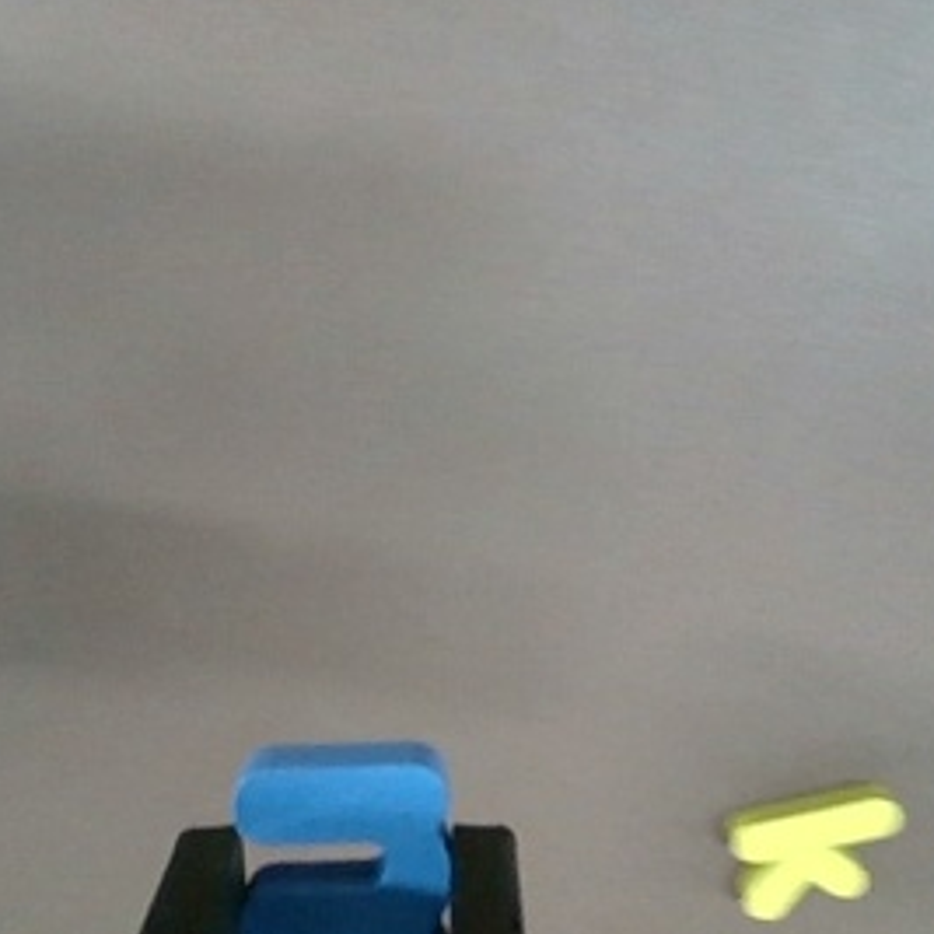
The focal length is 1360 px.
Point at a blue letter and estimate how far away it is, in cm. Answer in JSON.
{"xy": [344, 904], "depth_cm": 14.3}
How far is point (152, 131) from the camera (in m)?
0.260
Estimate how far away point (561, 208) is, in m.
0.262
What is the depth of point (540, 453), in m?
0.271
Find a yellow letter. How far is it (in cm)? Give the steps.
Pixel: (816, 844)
Edges: (734, 871), (898, 833)
Size in the image = √((898 - 734)² + (871 - 833)²) = 168 px
True size ≈ 3.6 cm
Depth = focal length · true size / size in the image = 1360 · 3.6 / 168 = 29.1 cm
